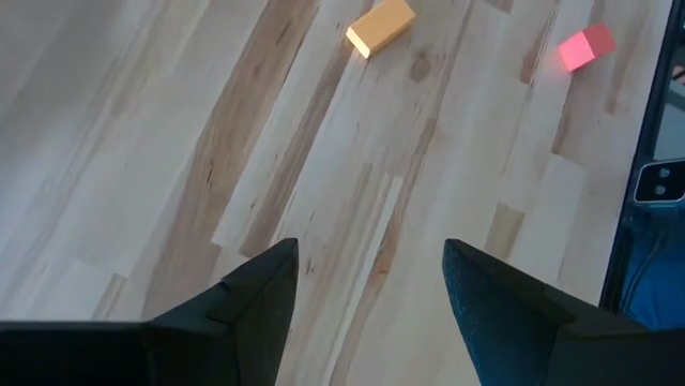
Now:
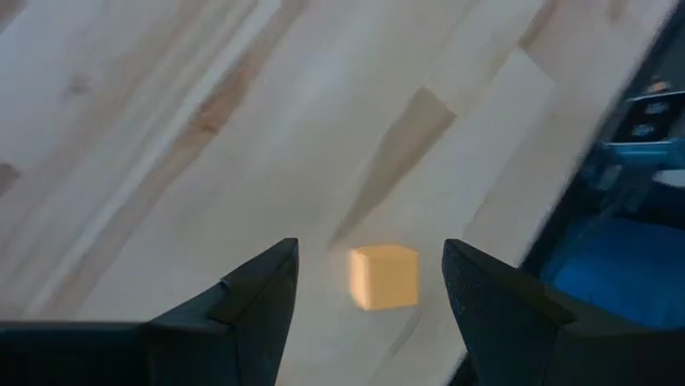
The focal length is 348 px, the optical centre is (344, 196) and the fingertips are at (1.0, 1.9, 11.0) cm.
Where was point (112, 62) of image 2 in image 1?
[323, 246]
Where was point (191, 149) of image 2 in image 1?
[376, 287]
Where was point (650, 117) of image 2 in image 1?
[663, 180]
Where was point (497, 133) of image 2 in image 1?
[555, 216]
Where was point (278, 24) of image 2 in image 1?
[404, 193]
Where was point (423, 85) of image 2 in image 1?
[498, 201]
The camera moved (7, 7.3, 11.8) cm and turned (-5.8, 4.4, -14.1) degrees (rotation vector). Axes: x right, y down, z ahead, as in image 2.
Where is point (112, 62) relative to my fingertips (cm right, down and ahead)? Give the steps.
Same point in image 1: (323, 246)
Lens distortion: small
With the camera's turn undone = (323, 246) rotated by (5.8, -4.4, 14.1) degrees = (289, 201)
Shift in x = 289 - 112 = 177 px
Pixels from centre = 289 - 344 = -55 px
Depth = (focal length * move right - pixels from centre * move ahead) / shift = (348 * 7 - (-55) * 11.8) / 177 = (2436 - (-649)) / 177 = 3085 / 177 = 17.4 cm
Right of the camera = (x - centre x) * depth / focal length = (112 - 344) * 17.4 / 348 = -11.6 cm
Down from the camera = (y - centre y) * depth / focal length = (62 - 196) * 17.4 / 348 = -6.7 cm
Offset = (right, down, depth) - fingertips = (-11.6, -6.7, 17.4) - (1.0, 1.9, 11.0) = (-12.6, -8.6, 6.4) cm
Is that point where the fingertips would close? no
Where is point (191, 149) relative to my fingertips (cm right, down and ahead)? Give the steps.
Same point in image 1: (376, 287)
Lens distortion: small
With the camera's turn undone = (376, 287) rotated by (5.8, -4.4, 14.1) degrees = (331, 252)
Shift in x = 331 - 191 = 140 px
Pixels from centre = 331 - 344 = -13 px
Depth = (focal length * move right - pixels from centre * move ahead) / shift = (348 * 7 - (-13) * 11.8) / 140 = (2436 - (-153.4)) / 140 = 2589.4 / 140 = 18.5 cm
Right of the camera = (x - centre x) * depth / focal length = (191 - 344) * 18.5 / 348 = -8.1 cm
Down from the camera = (y - centre y) * depth / focal length = (149 - 196) * 18.5 / 348 = -2.5 cm
Offset = (right, down, depth) - fingertips = (-8.1, -2.5, 18.5) - (1.0, 1.9, 11.0) = (-9.1, -4.4, 7.5) cm
Is that point where the fingertips would close? no
